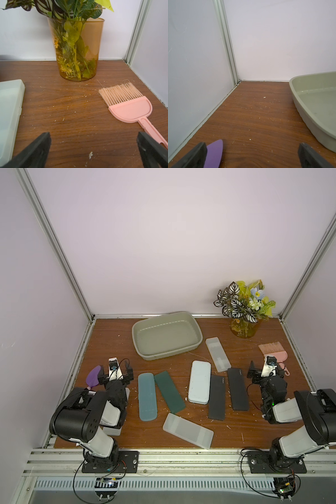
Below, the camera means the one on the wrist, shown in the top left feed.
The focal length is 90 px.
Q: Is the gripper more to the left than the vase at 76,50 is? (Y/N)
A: N
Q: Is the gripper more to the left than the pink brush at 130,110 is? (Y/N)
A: Y
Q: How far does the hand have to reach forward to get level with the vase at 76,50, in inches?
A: The vase at 76,50: 8.7 inches.
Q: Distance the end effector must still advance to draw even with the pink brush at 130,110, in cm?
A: The pink brush at 130,110: 12.0 centimetres.
